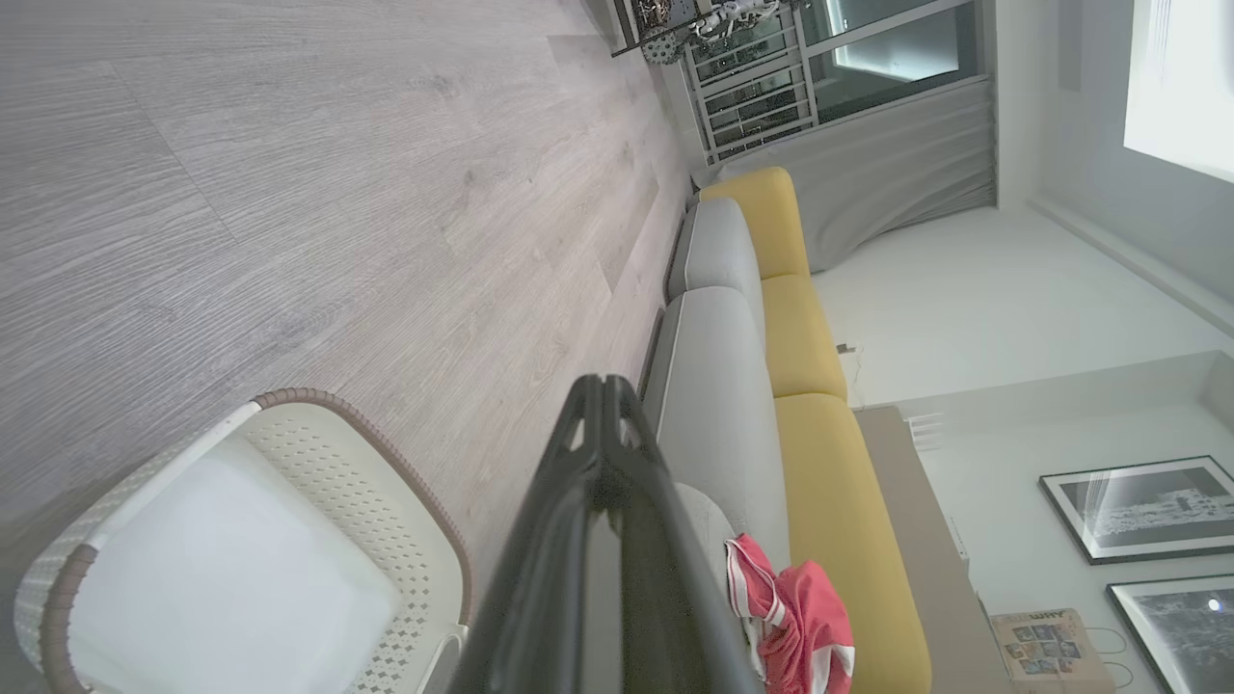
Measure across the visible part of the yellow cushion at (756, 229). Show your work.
Real size ≈ 67.6 cm
Endpoints: (742, 175), (769, 277)
Size in the image = sqrt((769 - 742)^2 + (277 - 175)^2) = 106 px
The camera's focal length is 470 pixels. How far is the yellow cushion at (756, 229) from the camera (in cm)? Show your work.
Depth = focal length * real size / size in the image = 470 * 67.6 / 106 = 299.7 cm
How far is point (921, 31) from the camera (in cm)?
333.5
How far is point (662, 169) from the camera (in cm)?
267.7
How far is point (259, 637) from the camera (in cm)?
37.9
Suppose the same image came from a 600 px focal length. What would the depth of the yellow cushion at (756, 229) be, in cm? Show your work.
Depth = focal length * real size / size in the image = 600 * 67.6 / 106 = 382.6 cm
